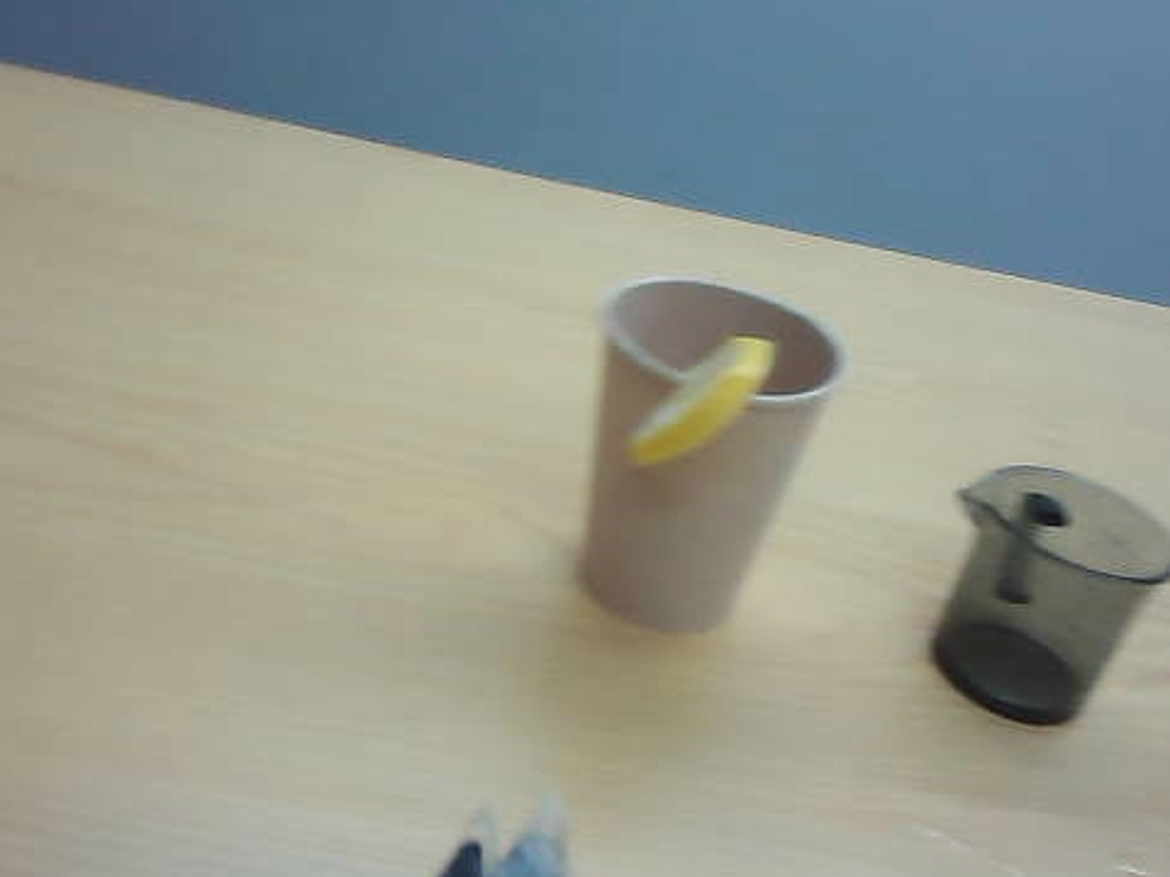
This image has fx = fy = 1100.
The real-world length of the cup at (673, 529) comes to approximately 0.109 m.
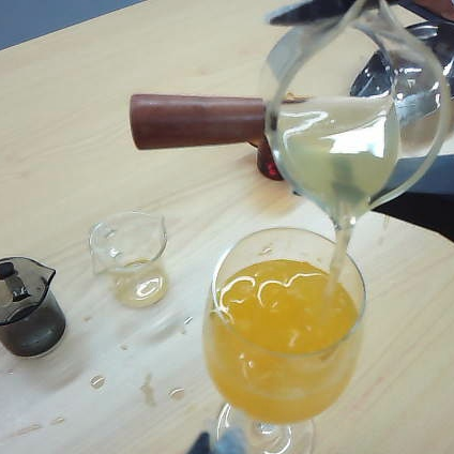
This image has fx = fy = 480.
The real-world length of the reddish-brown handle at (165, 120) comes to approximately 0.044 m.
